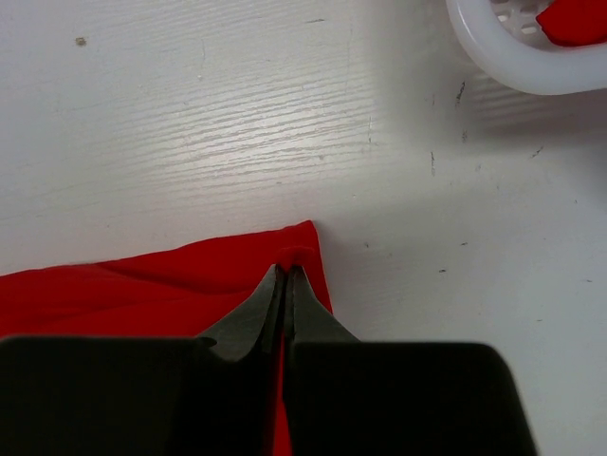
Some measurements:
- Depth estimate for point (142, 174), please. Measure in inches. Digits only.
= 9.3
- Depth reading at point (365, 310) (inches)? Digits only.
= 9.6
- Compute the depth of point (369, 265) in camera coordinates. Measure in inches. Digits only.
= 9.5
